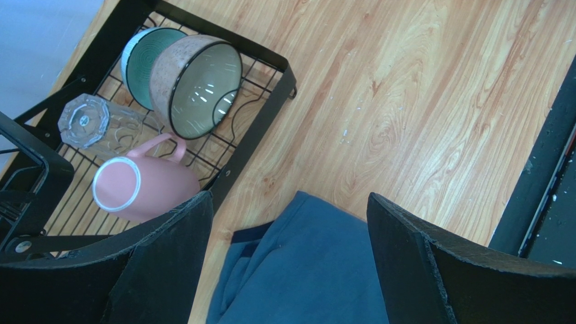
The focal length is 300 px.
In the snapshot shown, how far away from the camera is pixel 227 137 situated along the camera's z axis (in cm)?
43.2

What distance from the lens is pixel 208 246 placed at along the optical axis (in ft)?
1.336

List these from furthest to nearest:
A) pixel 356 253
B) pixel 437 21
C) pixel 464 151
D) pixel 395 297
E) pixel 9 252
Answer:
pixel 437 21, pixel 464 151, pixel 356 253, pixel 9 252, pixel 395 297

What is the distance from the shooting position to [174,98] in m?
0.315

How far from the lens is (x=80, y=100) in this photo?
35.3cm

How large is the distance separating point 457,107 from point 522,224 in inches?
6.24

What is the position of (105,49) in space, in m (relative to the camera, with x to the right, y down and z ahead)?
(-0.275, -0.169, 0.444)

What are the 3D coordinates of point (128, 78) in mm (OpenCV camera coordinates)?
(-193, -102, 359)

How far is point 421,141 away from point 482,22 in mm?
184

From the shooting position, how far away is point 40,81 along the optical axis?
495mm

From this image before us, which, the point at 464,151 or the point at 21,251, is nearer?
the point at 21,251

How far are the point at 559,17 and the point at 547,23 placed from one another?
1.6cm

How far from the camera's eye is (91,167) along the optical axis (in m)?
0.456

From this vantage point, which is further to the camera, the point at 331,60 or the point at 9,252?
the point at 331,60

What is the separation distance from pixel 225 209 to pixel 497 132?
1.199 feet

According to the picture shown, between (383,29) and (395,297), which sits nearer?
(395,297)

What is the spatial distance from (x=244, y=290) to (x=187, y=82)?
0.256m

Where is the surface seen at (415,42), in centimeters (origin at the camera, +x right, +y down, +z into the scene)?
(17.5, -16.5, 40.4)

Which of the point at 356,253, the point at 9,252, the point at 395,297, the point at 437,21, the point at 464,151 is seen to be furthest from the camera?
the point at 437,21

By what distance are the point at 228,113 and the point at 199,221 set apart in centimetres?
32.9

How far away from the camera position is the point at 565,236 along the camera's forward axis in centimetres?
32.5

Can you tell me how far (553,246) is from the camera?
0.326 metres

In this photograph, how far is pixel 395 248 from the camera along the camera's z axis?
0.107m
